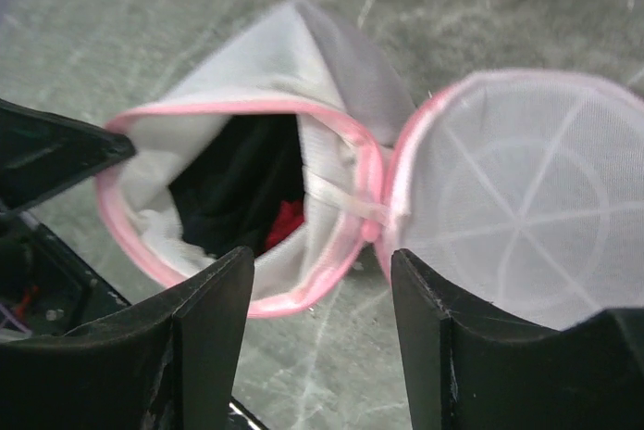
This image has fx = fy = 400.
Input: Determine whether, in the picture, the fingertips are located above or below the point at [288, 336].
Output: above
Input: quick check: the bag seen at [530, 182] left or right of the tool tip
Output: right
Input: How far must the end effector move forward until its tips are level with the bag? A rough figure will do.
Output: 6 cm
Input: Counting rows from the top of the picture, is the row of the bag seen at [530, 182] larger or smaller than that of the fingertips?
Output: smaller
